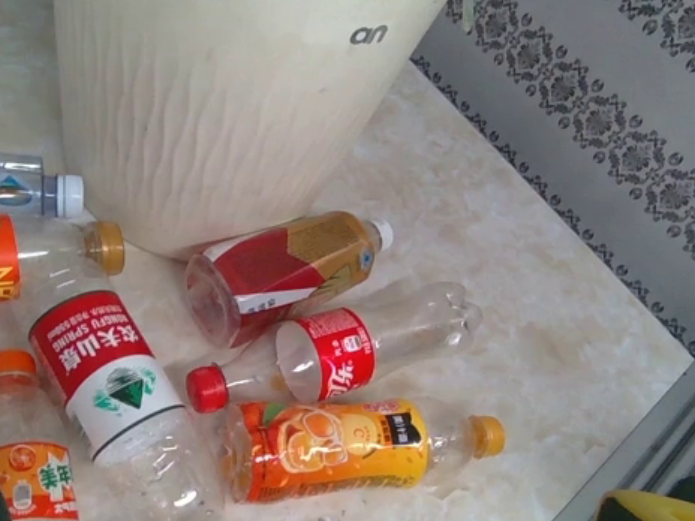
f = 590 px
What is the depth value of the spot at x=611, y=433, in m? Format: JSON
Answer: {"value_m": 0.543}
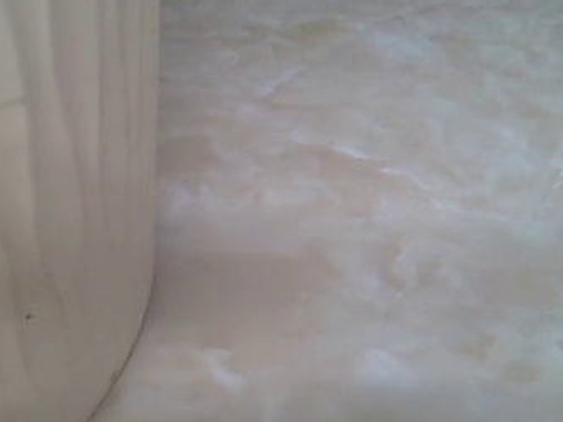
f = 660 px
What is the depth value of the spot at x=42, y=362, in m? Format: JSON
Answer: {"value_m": 0.142}
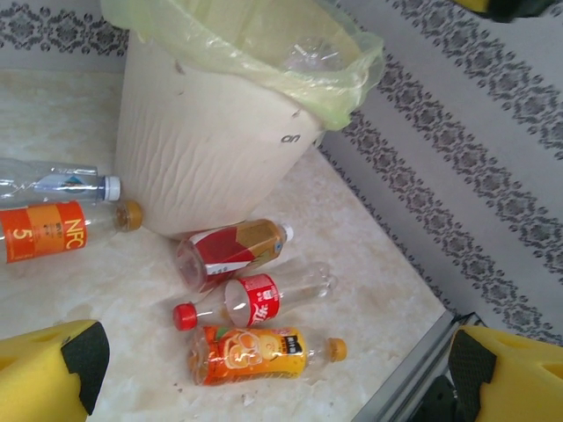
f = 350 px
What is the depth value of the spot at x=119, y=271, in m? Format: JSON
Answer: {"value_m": 0.430}
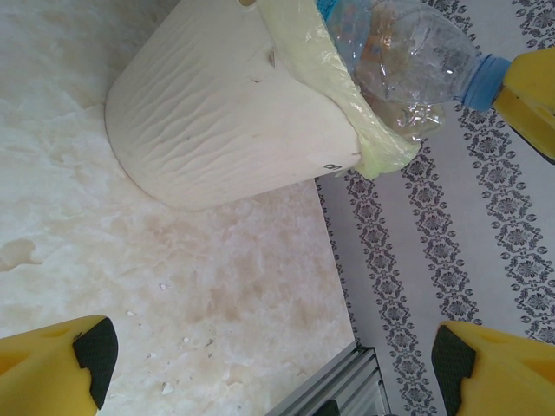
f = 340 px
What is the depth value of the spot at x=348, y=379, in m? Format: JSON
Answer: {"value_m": 0.682}
